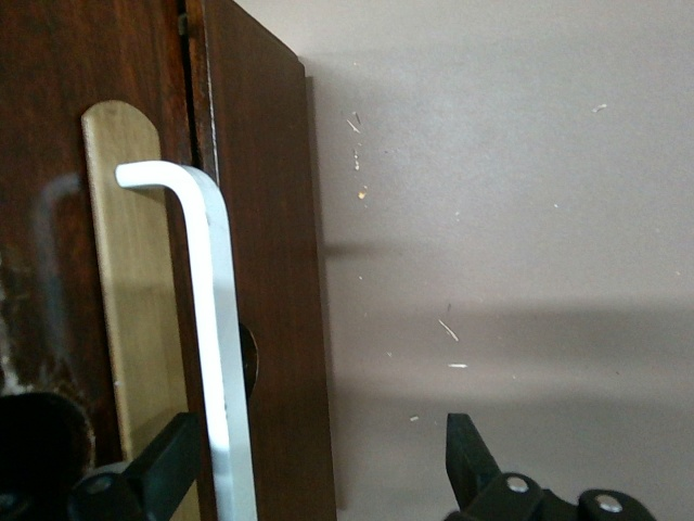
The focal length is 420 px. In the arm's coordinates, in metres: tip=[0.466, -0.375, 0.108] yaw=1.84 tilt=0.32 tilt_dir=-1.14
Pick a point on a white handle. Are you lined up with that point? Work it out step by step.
White handle: pixel (217, 358)
Going straight down, the gripper lands at: (391, 336)
Error right in the picture ~ -0.019 m
Error up in the picture ~ 0.039 m (as if seen from straight overhead; perspective puts the point's pixel below the landing spot)
Picture right, in the arm's axes = (cos(yaw), sin(yaw)) = (cos(1.84), sin(1.84)) = (-0.266, 0.964)
Picture up, in the arm's axes = (-sin(yaw), cos(yaw)) = (-0.964, -0.266)
Move = error right * picture right + error up * picture up = -0.019 * (-0.266, 0.964) + 0.039 * (-0.964, -0.266) = (-0.033, -0.029) m
Goal = tip + move = (0.466, -0.375) + (-0.033, -0.029) = (0.433, -0.404) m
Distance to move = sqrt((-0.033)**2 + (-0.029)**2) = 0.044 m
Lined up (within 0.02 m)? 0.044 >= 0.02, so no
